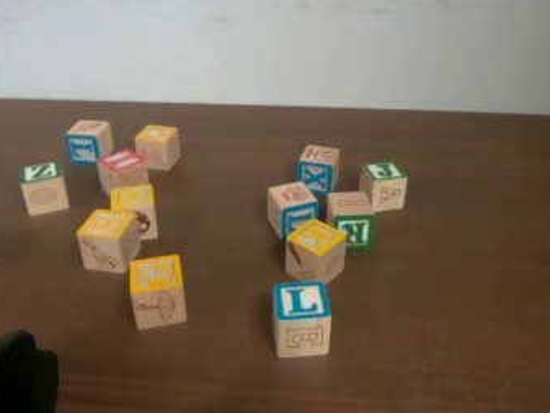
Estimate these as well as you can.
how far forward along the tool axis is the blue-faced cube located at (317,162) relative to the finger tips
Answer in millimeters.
353
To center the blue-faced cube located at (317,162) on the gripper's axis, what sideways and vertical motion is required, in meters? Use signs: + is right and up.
[0.012, -0.115]
